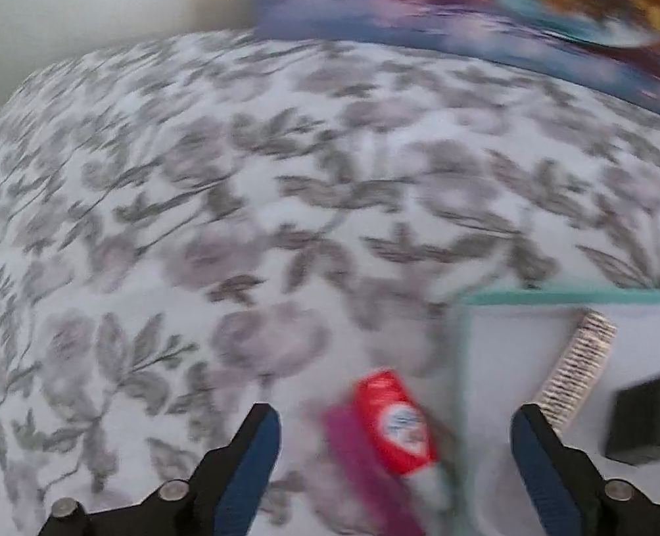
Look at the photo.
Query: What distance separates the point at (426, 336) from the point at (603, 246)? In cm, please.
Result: 14.2
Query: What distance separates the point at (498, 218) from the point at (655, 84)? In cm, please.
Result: 25.2
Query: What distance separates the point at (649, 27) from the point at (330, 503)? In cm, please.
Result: 45.0
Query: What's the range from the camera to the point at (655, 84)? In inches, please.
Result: 10.6
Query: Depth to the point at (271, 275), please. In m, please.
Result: 0.249
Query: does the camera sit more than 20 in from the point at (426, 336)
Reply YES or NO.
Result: NO
